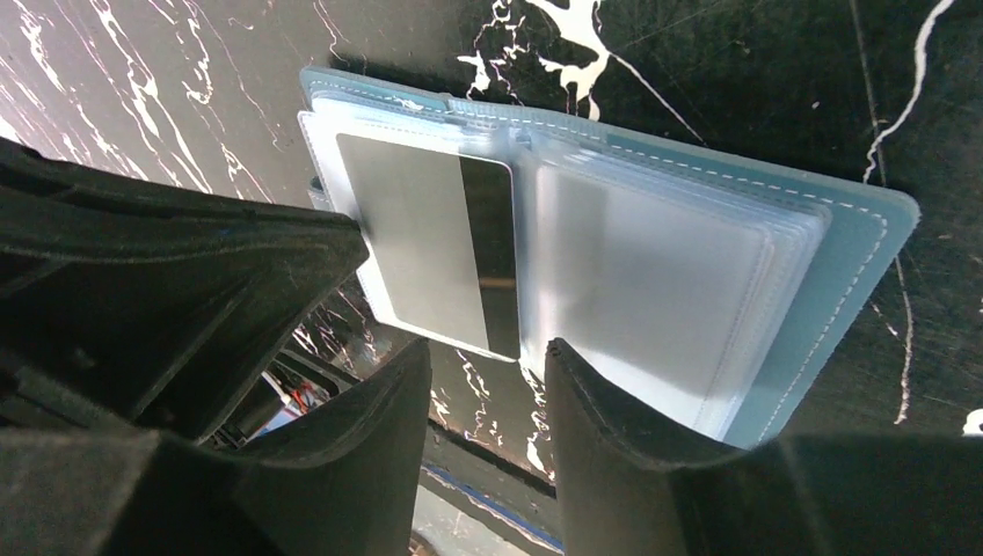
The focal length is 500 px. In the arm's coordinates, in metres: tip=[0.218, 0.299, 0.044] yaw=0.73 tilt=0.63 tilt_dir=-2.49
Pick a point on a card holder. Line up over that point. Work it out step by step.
Card holder: at (705, 257)
Where the gripper would land: (521, 307)
Offset right in the picture ≈ 0.045 m
Offset up in the picture ≈ 0.047 m
Picture right, in the arm's axes = (cos(yaw), sin(yaw)) = (cos(0.73), sin(0.73)) = (0.745, 0.667)
Picture up, in the arm's axes = (-sin(yaw), cos(yaw)) = (-0.667, 0.745)
Move = offset right · picture right + offset up · picture up = 0.045 · (0.745, 0.667) + 0.047 · (-0.667, 0.745) = (0.002, 0.065) m
Target = tip + move = (0.218, 0.299) + (0.002, 0.065) = (0.220, 0.364) m
Length of the move = √(0.002² + 0.065²) = 0.065 m
Lined up before moving (within 0.02 m)? 0.065 ≥ 0.02, so no
